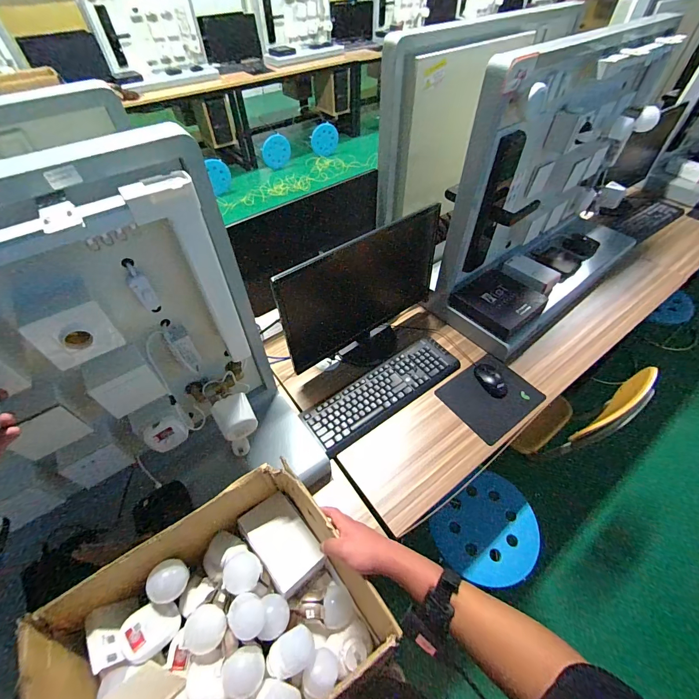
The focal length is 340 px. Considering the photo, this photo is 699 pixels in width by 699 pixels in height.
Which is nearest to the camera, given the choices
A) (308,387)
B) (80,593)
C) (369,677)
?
(369,677)

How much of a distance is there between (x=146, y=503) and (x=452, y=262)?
0.99 metres

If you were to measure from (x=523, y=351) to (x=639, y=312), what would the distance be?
474 millimetres

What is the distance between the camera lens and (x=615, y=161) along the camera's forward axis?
3.962 feet

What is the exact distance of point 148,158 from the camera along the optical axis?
1.392 feet

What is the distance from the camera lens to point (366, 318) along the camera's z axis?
106.0cm

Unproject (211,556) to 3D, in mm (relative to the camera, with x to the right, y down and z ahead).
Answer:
(-245, 369, 608)

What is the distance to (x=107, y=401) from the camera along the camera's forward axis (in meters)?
0.54

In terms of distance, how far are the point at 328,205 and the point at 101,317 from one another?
0.72 meters

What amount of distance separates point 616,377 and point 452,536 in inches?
51.32

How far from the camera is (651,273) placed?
53.40 inches

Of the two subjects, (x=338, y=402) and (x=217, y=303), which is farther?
(x=338, y=402)

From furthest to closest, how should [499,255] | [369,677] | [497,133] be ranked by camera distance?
[499,255]
[497,133]
[369,677]

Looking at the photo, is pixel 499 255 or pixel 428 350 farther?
pixel 499 255

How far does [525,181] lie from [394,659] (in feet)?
3.75

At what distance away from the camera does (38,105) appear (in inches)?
21.33

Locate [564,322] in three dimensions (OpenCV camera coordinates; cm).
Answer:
(70.9, -8.8, 112.9)

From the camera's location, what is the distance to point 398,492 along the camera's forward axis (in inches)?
31.55

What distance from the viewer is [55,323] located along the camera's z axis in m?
0.42

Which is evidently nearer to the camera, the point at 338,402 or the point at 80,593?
the point at 80,593

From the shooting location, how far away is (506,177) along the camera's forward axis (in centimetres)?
86.9

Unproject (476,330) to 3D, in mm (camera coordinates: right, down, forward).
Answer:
(400, -59, 1072)

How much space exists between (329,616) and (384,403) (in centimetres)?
47.7
